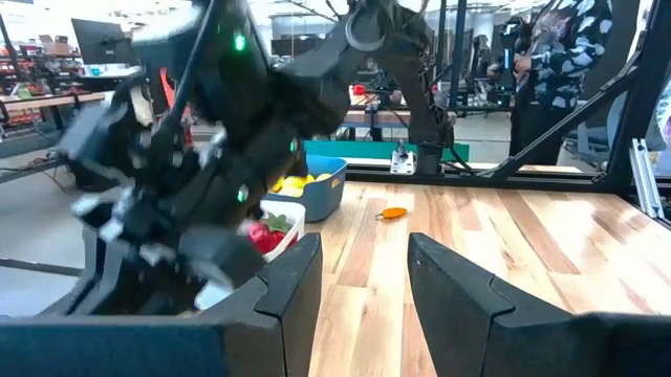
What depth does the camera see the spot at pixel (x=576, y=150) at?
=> 110.0 in
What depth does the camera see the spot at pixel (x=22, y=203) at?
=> 116.4 in
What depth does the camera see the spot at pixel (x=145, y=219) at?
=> 7.6 in
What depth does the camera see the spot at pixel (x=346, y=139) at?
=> 78.6 in
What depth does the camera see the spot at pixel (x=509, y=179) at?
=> 27.7 in
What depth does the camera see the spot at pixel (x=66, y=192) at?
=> 127.0 in
